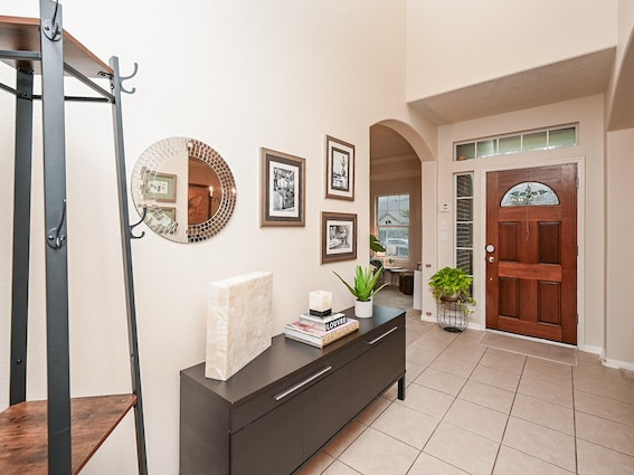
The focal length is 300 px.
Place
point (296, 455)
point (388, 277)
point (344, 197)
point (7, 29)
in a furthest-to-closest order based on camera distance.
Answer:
point (388, 277) > point (344, 197) > point (296, 455) > point (7, 29)

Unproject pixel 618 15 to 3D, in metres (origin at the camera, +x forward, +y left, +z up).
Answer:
(2.43, -2.44, 1.80)

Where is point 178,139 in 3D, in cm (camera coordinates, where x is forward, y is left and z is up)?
(154, 70, 50)

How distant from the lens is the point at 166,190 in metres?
1.50

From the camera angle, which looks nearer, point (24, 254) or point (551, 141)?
point (24, 254)

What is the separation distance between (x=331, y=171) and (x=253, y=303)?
135cm

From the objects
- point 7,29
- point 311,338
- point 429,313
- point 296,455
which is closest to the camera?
point 7,29

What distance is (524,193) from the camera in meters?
3.85

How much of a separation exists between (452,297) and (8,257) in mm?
4280

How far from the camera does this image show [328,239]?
96.9 inches

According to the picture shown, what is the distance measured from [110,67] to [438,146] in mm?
4320

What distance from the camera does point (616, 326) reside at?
3.08 metres

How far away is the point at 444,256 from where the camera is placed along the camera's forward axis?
4.43 metres

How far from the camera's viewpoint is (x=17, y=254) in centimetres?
100

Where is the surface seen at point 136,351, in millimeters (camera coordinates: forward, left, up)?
(1104, 652, -413)

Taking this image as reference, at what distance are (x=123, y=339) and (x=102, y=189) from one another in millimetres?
673

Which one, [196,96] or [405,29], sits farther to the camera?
[405,29]

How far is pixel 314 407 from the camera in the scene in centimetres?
162

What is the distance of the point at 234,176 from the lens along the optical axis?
179cm

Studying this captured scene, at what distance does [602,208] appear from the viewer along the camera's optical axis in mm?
3413

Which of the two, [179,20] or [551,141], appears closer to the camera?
[179,20]

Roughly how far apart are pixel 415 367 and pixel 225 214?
2.54 meters

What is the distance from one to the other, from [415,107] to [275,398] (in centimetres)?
361
